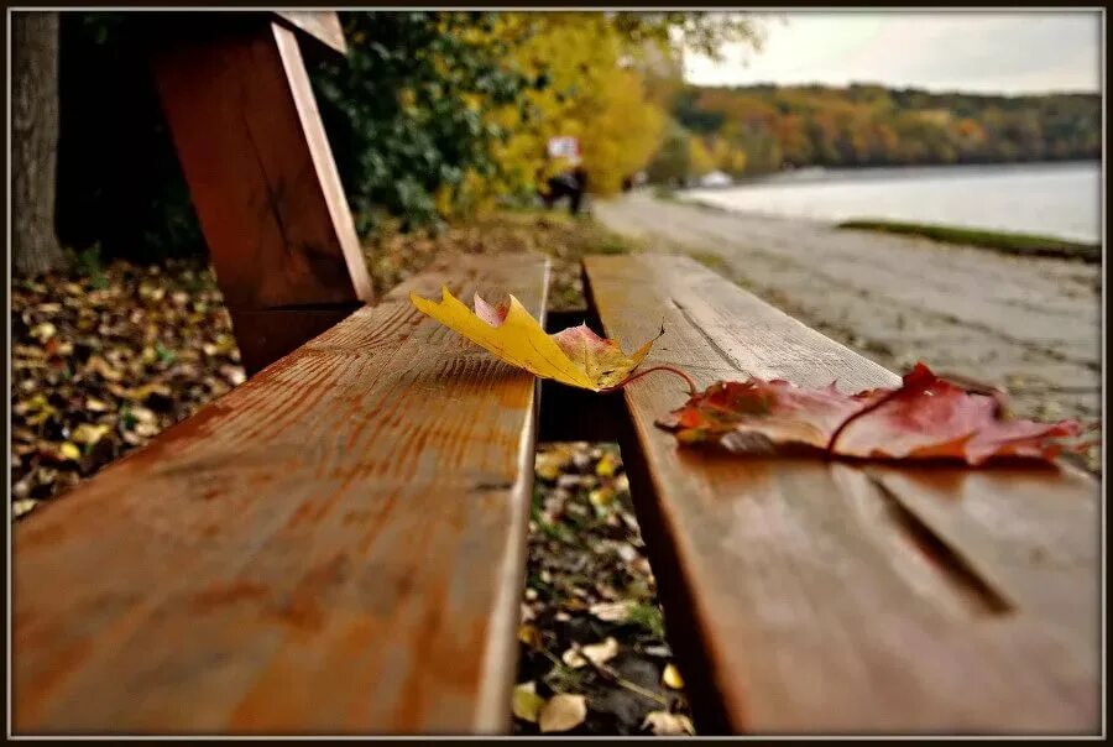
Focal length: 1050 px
Tell me: the fallen leaf seen at (862, 419) or the wooden plank seen at (298, 544), which is nearer the camera? Format: JSON Answer: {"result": "wooden plank"}
Could you estimate how far point (35, 602) is from the camera (centimetres)? Format: JSON Answer: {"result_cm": 29.0}
What distance is there between the fallen leaf seen at (862, 419) and point (35, 602) (centimetres)? Format: JSON Answer: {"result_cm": 27.5}
Estimate how far from the lens point (778, 605) is. (Unit: centimetres) Format: JSON Answer: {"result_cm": 28.1}
